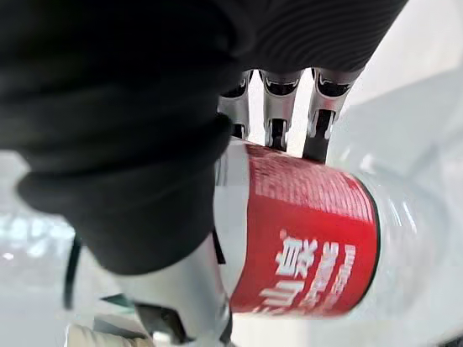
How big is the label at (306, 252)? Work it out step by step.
Actual size: about 6.9 cm
Endpoints: (300, 315), (316, 163)
Size in the image = sqrt((316 - 300)^2 + (315 - 163)^2) = 153 px
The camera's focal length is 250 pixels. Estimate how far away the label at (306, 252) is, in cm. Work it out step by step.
Depth = focal length * actual size / size in the image = 250 * 6.9 / 153 = 11.3 cm
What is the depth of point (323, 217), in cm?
10.7
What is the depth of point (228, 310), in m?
0.085
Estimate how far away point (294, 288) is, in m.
0.105
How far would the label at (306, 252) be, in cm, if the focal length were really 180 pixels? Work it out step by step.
Depth = focal length * actual size / size in the image = 180 * 6.9 / 153 = 8.1 cm
